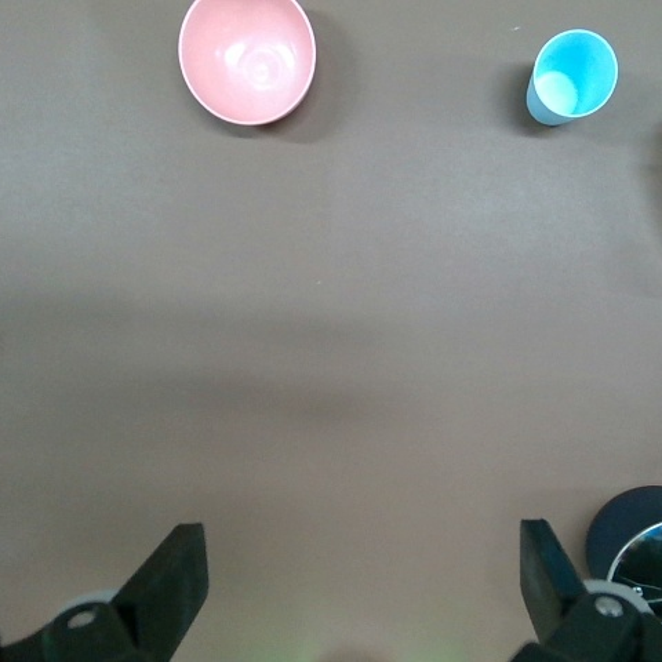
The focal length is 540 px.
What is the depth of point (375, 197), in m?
0.583
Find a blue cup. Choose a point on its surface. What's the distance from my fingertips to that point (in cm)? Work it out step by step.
Where the fingertips would meet: pixel (365, 527), depth ≈ 16.4 cm
Blue cup: pixel (573, 82), depth ≈ 55.3 cm
Forward = object depth - fingertip depth = 55.3 - 16.4 = 38.9 cm
Right of the fingertips ≈ 19.1 cm
Down from the fingertips ≈ -32.2 cm
Straight-line distance = sqrt(forward^2 + right^2 + down^2) = sqrt(38.9^2 + 19.1^2 + (-32.2)^2) = 54.0 cm
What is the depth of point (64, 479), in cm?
64.8
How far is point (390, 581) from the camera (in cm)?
65.7
